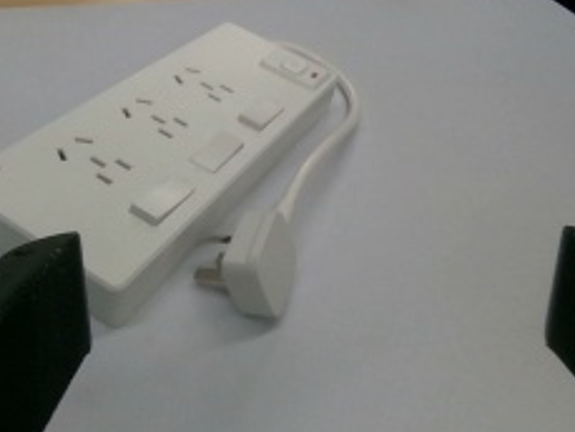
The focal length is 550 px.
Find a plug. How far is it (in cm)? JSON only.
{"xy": [252, 270], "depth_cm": 20.9}
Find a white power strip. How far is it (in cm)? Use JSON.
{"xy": [134, 172], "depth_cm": 24.3}
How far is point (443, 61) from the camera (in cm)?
44.8
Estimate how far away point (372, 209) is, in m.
0.299
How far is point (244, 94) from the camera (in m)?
0.305
